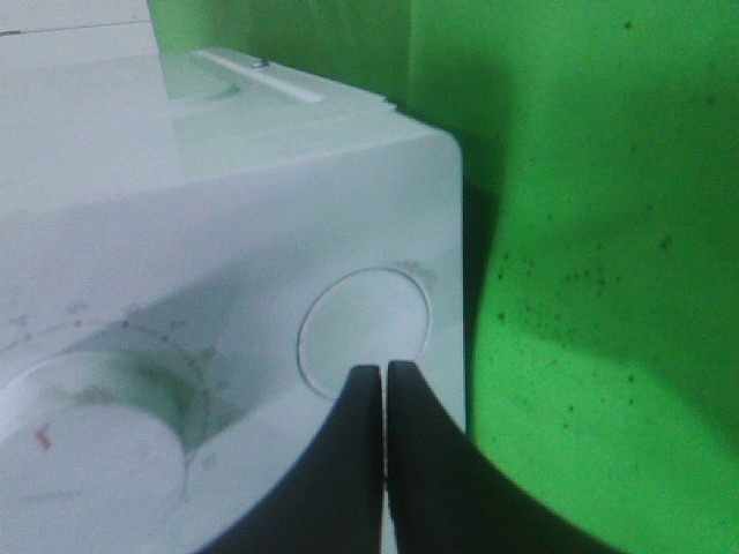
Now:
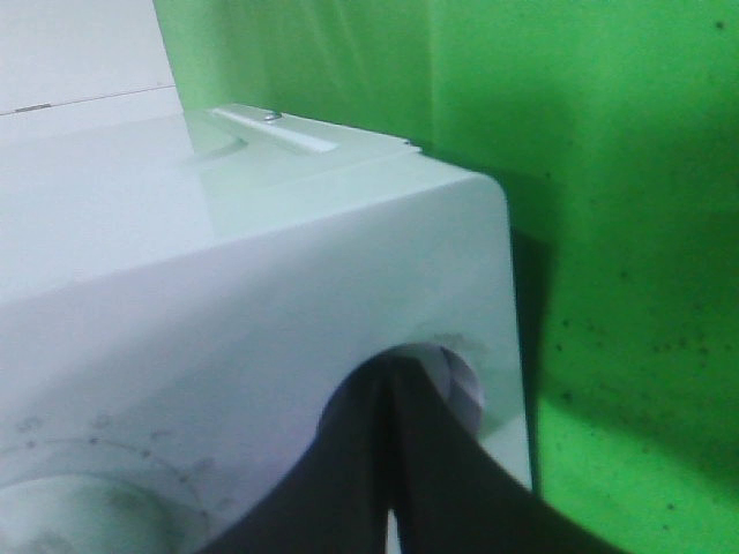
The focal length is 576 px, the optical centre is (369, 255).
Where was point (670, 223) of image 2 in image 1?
[584, 178]
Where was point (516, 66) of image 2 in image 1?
[478, 41]
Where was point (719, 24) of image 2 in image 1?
[627, 24]
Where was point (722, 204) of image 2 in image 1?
[621, 164]
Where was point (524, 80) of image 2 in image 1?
[483, 53]
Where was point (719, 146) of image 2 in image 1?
[621, 118]
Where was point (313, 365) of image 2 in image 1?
[297, 280]
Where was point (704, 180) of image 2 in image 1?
[610, 144]
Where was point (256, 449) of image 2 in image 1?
[249, 345]
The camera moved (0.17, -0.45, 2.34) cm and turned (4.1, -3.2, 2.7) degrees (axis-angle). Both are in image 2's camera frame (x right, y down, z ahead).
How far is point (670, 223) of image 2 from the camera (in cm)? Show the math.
Match in image 1: (584, 178)
Lens distortion: small
Without the rotation = (584, 178) rotated by (-4.1, 3.2, -2.7) degrees = (617, 207)
Shift in x = 617 - 670 = -53 px
Pixels from centre = 617 - 369 = 248 px
Depth = (focal length * move right - pixels from centre * move ahead) / shift = (576 * 0.17 - 248 * 2.34) / (-53) = (97.92 - 580.32) / (-53) = -482.4 / (-53) = 9.1 cm
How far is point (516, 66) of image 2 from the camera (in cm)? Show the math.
Match in image 1: (478, 41)
Lens distortion: small
Without the rotation = (478, 41) rotated by (-4.1, 3.2, -2.7) degrees = (499, 79)
Shift in x = 499 - 516 = -17 px
Pixels from centre = 499 - 369 = 130 px
Depth = (focal length * move right - pixels from centre * move ahead) / shift = (576 * 0.17 - 130 * 2.34) / (-17) = (97.92 - 304.2) / (-17) = -206.28 / (-17) = 12.1 cm
